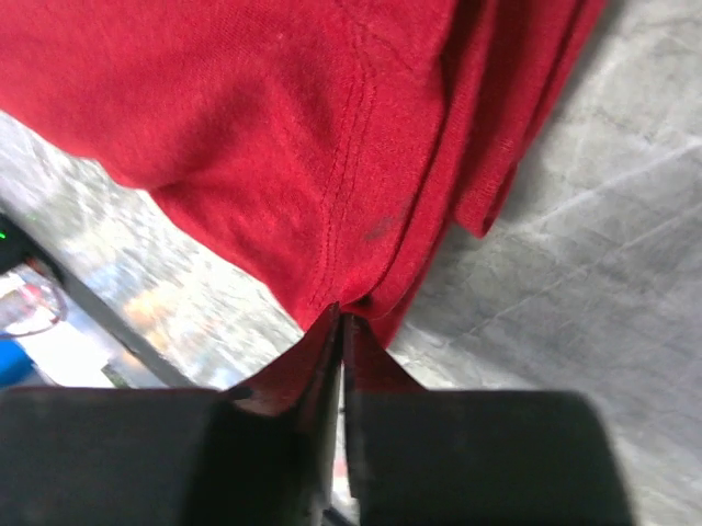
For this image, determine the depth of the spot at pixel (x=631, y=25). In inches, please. around 2.5 inches
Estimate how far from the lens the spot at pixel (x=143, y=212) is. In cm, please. around 24.1 centimeters
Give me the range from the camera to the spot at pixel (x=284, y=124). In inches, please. around 4.2 inches
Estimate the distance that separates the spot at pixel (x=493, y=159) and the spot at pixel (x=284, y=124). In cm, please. around 5.3 centimeters
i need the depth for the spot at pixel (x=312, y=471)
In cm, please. around 6.3 centimeters
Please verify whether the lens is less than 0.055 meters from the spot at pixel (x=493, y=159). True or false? false
